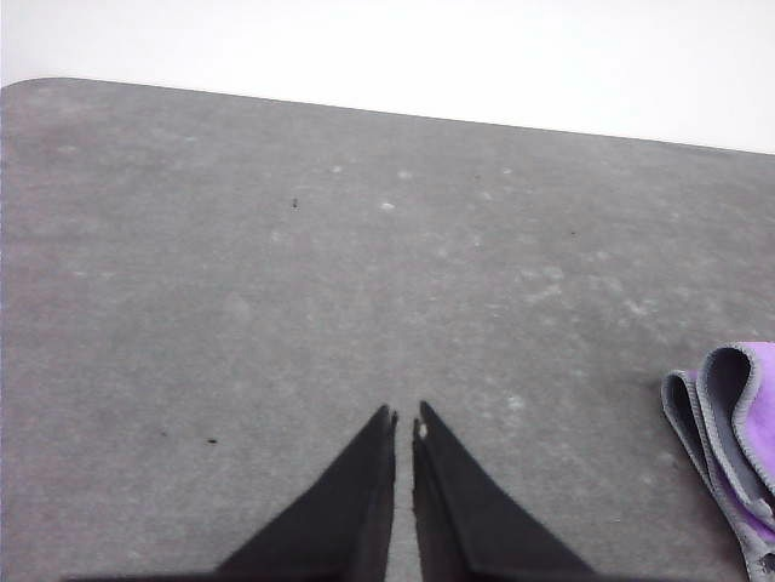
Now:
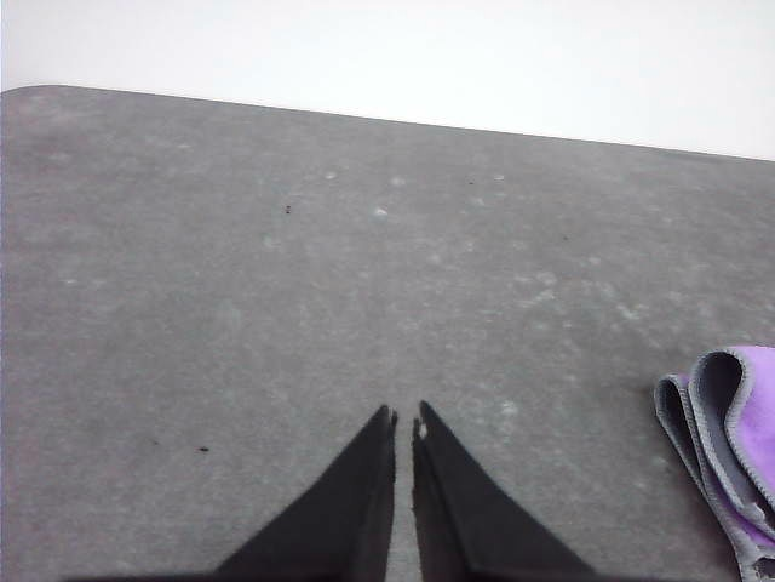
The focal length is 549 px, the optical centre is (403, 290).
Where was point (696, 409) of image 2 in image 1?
[704, 404]
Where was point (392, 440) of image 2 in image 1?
on the gripper
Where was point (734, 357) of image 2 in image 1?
[742, 352]
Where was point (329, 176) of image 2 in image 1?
[337, 169]
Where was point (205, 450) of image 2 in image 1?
[213, 442]
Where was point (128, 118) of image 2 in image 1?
[136, 110]
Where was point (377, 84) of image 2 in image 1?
[384, 77]
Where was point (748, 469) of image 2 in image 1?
[756, 465]
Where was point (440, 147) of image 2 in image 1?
[447, 140]
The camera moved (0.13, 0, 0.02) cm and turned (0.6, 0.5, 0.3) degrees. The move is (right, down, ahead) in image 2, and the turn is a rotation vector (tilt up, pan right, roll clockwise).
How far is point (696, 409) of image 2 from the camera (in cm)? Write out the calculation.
Match in image 1: (704, 404)
Lens distortion: small
Without the rotation = (704, 404) rotated by (-0.6, -0.5, -0.3) degrees = (699, 408)
Shift in x = 699 − 696 = 3 px, too small to triangulate
Depth by eye ≈ 27.8 cm
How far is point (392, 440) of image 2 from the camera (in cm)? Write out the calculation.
Match in image 1: it moves with the camera, so can't triangulate
Depth by eye ≈ 10.6 cm
